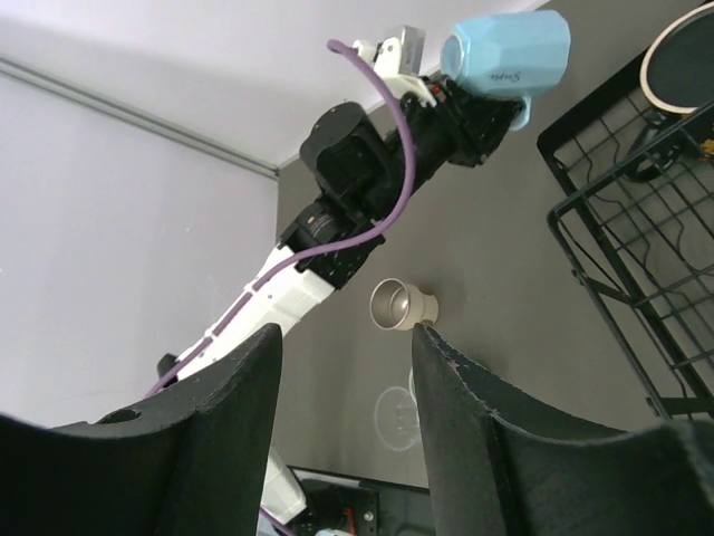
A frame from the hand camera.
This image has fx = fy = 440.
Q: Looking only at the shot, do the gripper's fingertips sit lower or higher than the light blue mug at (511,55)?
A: lower
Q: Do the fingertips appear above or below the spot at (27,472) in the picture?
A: above
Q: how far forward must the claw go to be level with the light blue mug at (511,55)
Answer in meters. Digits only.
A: 0.33
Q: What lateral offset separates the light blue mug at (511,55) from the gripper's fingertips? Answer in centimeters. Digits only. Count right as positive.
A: 15
